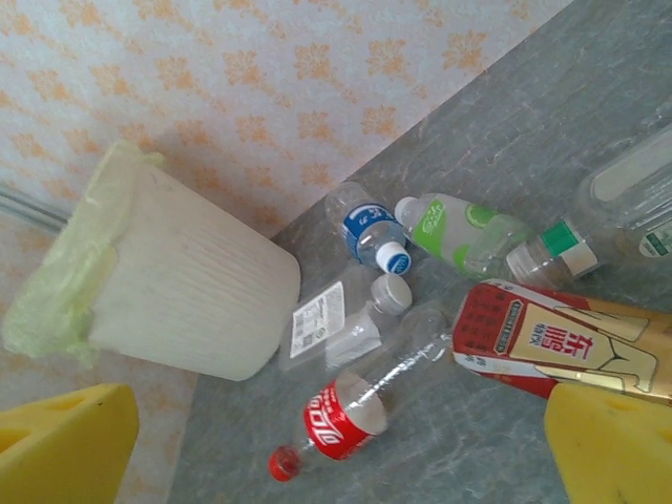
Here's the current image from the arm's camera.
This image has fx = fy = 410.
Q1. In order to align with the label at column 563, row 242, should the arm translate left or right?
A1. Right!

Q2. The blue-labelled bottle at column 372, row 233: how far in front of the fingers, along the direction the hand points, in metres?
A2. Close to 0.330 m.

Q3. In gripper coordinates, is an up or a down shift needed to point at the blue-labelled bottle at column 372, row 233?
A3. The gripper should go down.

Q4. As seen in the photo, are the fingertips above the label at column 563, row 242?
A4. No.

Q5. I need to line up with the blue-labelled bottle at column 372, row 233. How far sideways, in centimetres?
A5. 3.3 cm right.

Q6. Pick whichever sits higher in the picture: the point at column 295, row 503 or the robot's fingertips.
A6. In the picture, the robot's fingertips appear higher than the point at column 295, row 503.

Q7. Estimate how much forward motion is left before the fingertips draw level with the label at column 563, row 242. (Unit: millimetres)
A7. About 179 mm.

